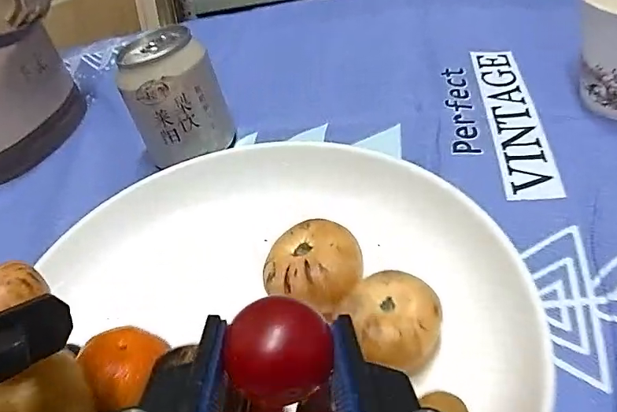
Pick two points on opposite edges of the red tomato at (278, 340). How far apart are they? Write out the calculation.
Real size ≈ 2.6 cm
Edge pixels: (278, 296), (278, 406)
Apparent size = 406 - 296 = 110 px
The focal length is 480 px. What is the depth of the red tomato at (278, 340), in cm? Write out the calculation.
Distance = focal length × real size / apparent size = 480 × 2.6 / 110 = 11.3 cm
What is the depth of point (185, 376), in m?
0.095
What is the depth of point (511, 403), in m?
0.150
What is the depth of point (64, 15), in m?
1.260
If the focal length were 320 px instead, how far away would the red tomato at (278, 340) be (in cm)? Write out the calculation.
Distance = focal length × real size / apparent size = 320 × 2.6 / 110 = 7.6 cm
